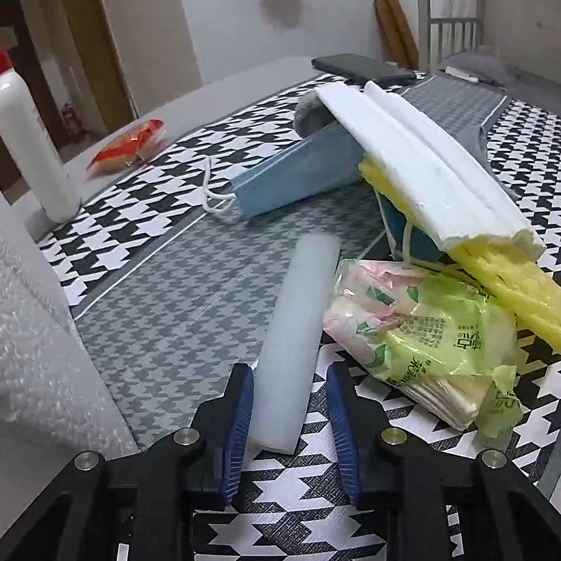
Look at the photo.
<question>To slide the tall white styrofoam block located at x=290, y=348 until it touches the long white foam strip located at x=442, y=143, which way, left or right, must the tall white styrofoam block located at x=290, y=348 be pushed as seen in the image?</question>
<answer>Right.</answer>
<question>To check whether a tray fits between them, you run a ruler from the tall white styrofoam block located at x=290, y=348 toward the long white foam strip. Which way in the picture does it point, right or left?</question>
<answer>Right.</answer>
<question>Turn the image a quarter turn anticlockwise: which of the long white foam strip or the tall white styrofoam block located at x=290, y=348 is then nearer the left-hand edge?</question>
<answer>The long white foam strip.</answer>
